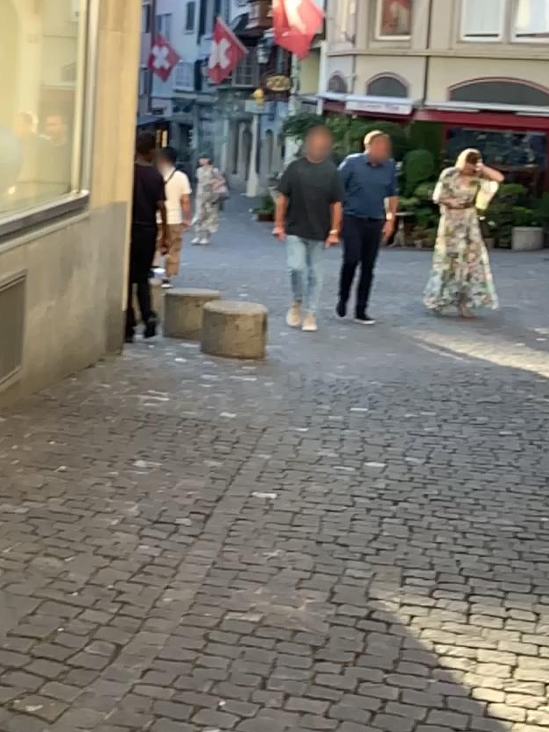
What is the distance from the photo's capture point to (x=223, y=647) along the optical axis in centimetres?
412

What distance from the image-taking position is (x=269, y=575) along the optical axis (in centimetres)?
482

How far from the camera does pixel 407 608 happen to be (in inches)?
181

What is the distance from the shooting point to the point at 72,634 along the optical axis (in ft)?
13.4

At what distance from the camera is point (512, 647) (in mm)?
4314
